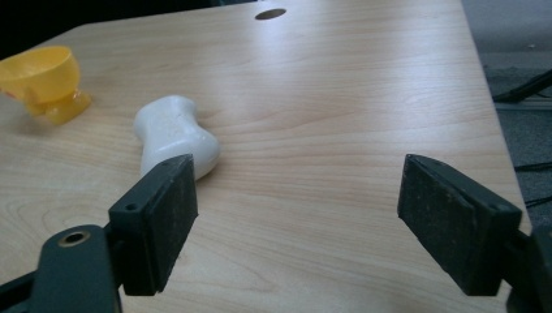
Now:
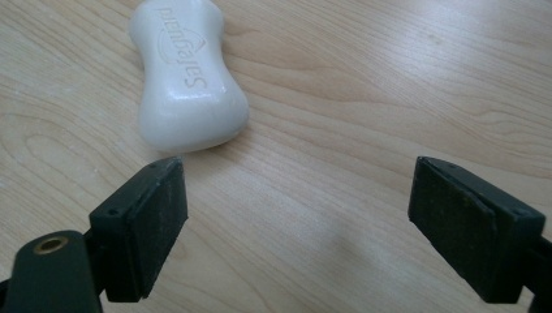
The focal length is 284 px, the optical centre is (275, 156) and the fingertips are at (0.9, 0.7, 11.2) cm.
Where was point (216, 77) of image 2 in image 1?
[188, 127]
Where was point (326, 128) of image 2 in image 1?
[285, 146]
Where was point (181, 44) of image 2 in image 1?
[165, 119]
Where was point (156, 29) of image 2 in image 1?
[148, 117]
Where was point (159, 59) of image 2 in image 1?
[151, 131]
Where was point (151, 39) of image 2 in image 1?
[145, 123]
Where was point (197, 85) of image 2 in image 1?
[177, 135]
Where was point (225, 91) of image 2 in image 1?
[196, 132]
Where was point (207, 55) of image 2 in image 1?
[182, 119]
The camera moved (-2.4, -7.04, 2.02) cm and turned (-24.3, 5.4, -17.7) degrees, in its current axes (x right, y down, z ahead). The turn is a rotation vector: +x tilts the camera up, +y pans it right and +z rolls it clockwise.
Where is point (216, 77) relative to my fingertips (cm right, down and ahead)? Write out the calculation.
In image 1: (188, 127)
Lens distortion: small
Without the rotation = (188, 127) rotated by (24.3, -5.4, 17.7) degrees = (177, -49)
Disparity in y = -49 − 77 = -126 px
Pixels from centre = -49 − 156 = -205 px
Depth = (focal length × move down − pixels from centre × move ahead) ÷ disparity = (284 × (-7.04) − (-205) × 2.02) ÷ (-126) = (-1999.36 − (-414.1)) ÷ (-126) = -1585.26 ÷ (-126) = 12.6 cm
Right of the camera = (x − centre x) × depth ÷ focal length = (216 − 275) × 12.6 ÷ 284 = -2.6 cm
Down from the camera = (y − centre y) × depth ÷ focal length = (77 − 156) × 12.6 ÷ 284 = -3.5 cm
From the fingertips = (right, down, depth) − fingertips = (-2.6, -3.5, 12.6) − (0.9, 0.7, 11.2) = (-3.5, -4.2, 1.4) cm
Between the fingers? no
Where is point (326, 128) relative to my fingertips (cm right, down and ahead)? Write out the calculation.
In image 1: (285, 146)
Lens distortion: small
Without the rotation = (285, 146) rotated by (24.3, -5.4, 17.7) degrees = (281, 17)
Disparity in y = 17 − 128 = -111 px
Pixels from centre = 17 − 156 = -139 px
Depth = (focal length × move down − pixels from centre × move ahead) ÷ disparity = (284 × (-7.04) − (-139) × 2.02) ÷ (-111) = (-1999.36 − (-280.78)) ÷ (-111) = -1718.58 ÷ (-111) = 15.5 cm
Right of the camera = (x − centre x) × depth ÷ focal length = (326 − 275) × 15.5 ÷ 284 = 2.8 cm
Down from the camera = (y − centre y) × depth ÷ focal length = (128 − 156) × 15.5 ÷ 284 = -1.5 cm
From the fingertips = (right, down, depth) − fingertips = (2.8, -1.5, 15.5) − (0.9, 0.7, 11.2) = (1.9, -2.2, 4.3) cm
Between the fingers? no
